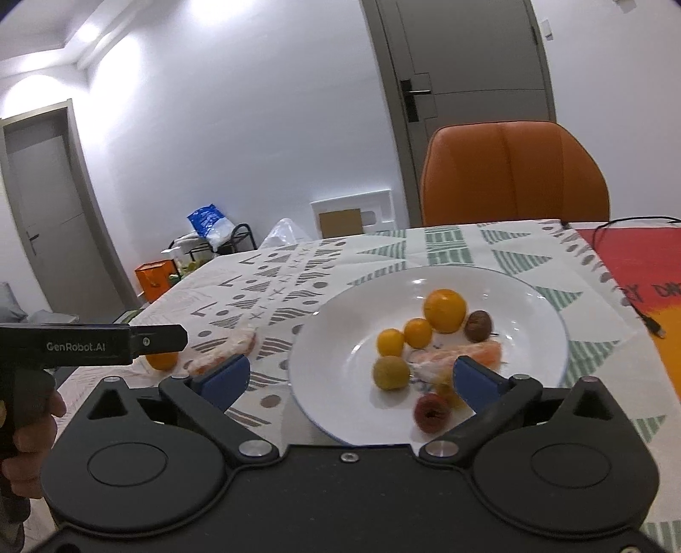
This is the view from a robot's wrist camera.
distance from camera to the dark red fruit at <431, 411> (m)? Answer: About 0.179m.
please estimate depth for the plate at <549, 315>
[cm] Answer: About 20.4cm.
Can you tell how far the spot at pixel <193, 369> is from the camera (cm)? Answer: About 28.0cm.
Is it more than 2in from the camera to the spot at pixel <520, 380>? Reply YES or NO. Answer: YES.
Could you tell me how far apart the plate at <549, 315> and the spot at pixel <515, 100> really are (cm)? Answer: About 157.5cm.
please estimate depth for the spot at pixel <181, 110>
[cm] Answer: About 167.8cm.
